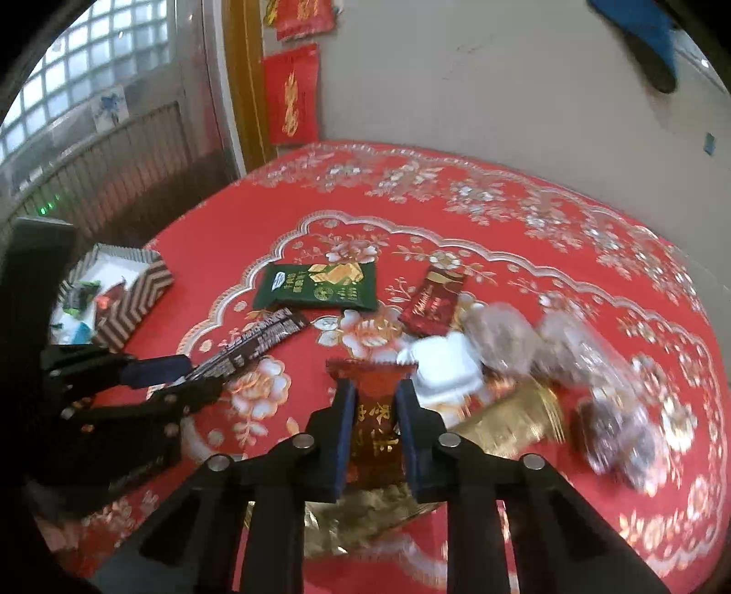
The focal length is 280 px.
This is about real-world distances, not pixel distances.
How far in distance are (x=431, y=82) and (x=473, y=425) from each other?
56.9 cm

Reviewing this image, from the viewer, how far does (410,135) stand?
0.495 m

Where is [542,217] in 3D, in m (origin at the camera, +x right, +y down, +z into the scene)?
(0.233, -0.133, 0.318)

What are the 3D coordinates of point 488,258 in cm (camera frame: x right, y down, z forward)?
(11.4, -5.5, 25.7)

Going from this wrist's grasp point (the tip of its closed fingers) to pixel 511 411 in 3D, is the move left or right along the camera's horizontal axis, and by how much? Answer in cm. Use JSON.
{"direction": "right", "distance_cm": 7.3}

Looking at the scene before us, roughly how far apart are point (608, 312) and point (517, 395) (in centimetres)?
17.7

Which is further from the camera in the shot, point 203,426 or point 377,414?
point 203,426

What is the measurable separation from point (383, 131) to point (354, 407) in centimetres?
58.8

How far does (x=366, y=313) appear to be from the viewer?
21.2 cm

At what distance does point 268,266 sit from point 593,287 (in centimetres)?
32.7

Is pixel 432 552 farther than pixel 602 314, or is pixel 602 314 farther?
pixel 602 314

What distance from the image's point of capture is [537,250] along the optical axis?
26.9 centimetres

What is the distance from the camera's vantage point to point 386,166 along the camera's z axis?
0.420 m

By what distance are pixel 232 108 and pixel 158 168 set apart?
233 mm

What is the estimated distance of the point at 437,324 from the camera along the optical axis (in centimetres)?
18.4

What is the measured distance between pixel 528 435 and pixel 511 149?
0.518m

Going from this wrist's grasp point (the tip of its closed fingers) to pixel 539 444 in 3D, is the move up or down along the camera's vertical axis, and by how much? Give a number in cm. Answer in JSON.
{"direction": "down", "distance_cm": 4.5}

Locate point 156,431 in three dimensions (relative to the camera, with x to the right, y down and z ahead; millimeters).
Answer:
(-97, 52, 91)

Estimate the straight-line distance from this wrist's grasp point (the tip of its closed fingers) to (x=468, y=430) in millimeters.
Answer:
53

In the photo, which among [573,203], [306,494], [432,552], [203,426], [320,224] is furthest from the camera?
[573,203]

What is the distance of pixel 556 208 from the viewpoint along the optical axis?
0.343 m

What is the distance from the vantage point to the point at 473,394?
168 mm

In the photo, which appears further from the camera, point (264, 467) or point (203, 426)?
point (203, 426)

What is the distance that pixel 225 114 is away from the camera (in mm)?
491

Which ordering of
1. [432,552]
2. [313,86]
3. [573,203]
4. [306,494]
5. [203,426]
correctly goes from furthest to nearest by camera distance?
[313,86], [573,203], [203,426], [432,552], [306,494]

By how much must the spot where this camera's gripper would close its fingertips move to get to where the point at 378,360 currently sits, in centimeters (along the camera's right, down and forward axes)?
(0.3, -0.6, 5.7)

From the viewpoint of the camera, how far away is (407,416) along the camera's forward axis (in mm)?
95
